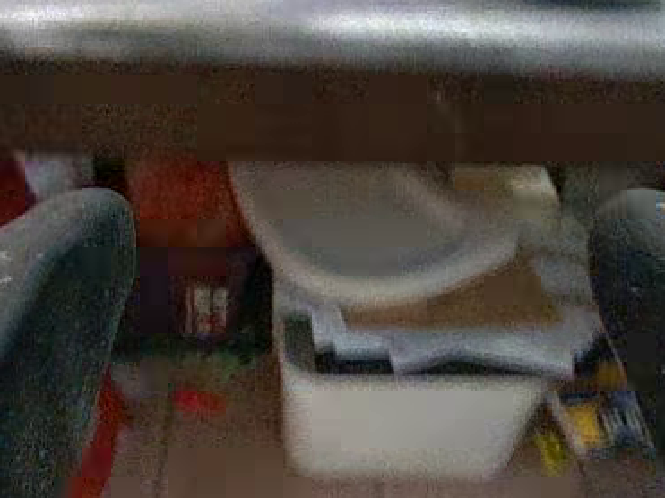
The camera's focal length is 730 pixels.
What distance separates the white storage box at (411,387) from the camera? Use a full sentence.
The distance between the camera and the white storage box at (411,387) comes out to 32.6 inches.
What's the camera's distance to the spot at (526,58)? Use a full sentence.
The spot at (526,58) appears at a camera distance of 13.3 inches.
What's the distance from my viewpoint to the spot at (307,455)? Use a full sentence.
The range from the camera to the spot at (307,455) is 35.9 inches.
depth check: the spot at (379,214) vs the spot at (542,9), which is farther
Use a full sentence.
Looking at the spot at (379,214) and the spot at (542,9), the one further back is the spot at (379,214).
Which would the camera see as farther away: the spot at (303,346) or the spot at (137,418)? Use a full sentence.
Comparing the spot at (303,346) with the spot at (137,418), the object at greater depth is the spot at (137,418).
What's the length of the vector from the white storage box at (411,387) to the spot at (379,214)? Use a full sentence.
distance from the white storage box at (411,387) to the spot at (379,214) is roughly 8.7 inches
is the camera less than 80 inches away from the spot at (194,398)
yes
